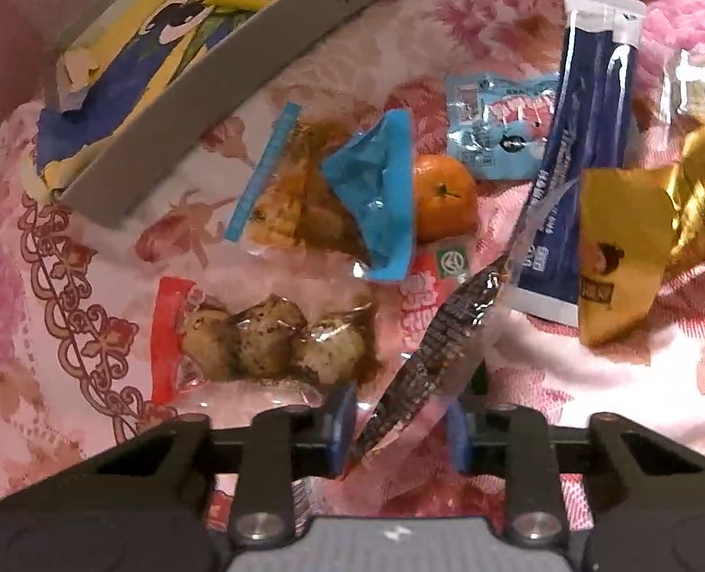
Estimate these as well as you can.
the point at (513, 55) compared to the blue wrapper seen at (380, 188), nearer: the blue wrapper seen at (380, 188)
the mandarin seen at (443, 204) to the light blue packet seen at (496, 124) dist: 5.4 centimetres
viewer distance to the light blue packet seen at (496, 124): 19.9 centimetres
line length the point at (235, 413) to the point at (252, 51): 16.1 centimetres
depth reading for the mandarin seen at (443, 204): 18.0 centimetres
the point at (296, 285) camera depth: 20.7 centimetres
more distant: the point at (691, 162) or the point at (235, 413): the point at (235, 413)
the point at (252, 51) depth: 19.6 centimetres
